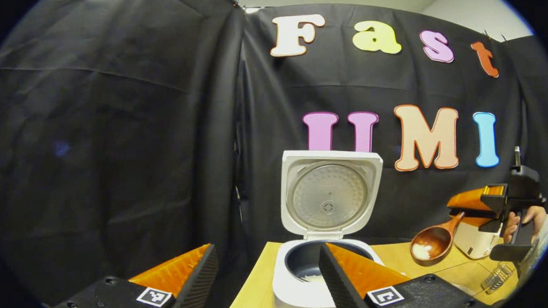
> I need to know which of the white rice cooker at (301, 301) and the spot at pixel (356, 141) is farther from the camera.
the spot at pixel (356, 141)
> Identify whichever of the spot at pixel (301, 175) and the spot at pixel (255, 150) lies farther from the camera.
the spot at pixel (255, 150)
> What's the z-distance of the spot at pixel (142, 189) from the camera, in m?
0.418 metres
> Which sits closer to the camera, the spot at pixel (347, 76) or the spot at pixel (364, 273), in this frame?
the spot at pixel (364, 273)
> How far is the spot at pixel (129, 108) from me, looking through this camera, in m?
0.373 metres
